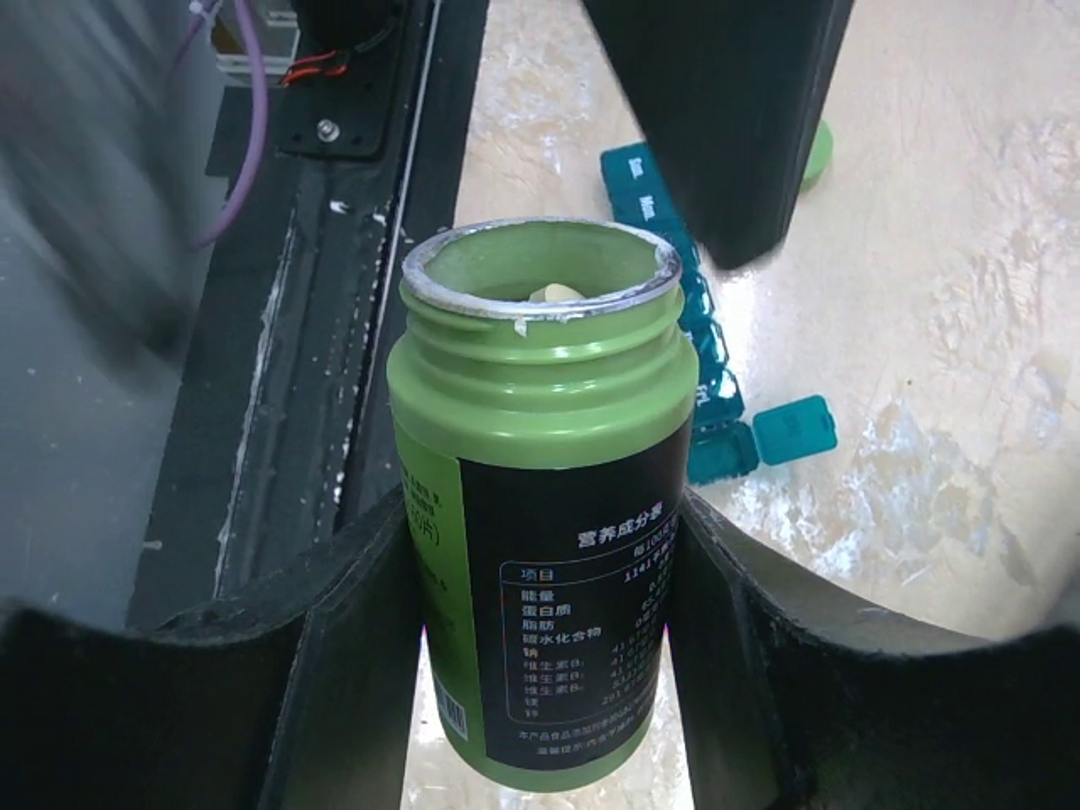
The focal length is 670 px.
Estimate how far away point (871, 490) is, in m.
0.36
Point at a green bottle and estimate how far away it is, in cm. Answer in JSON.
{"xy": [542, 414], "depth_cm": 8.9}
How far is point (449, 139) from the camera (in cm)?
42.5
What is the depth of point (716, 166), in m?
0.10
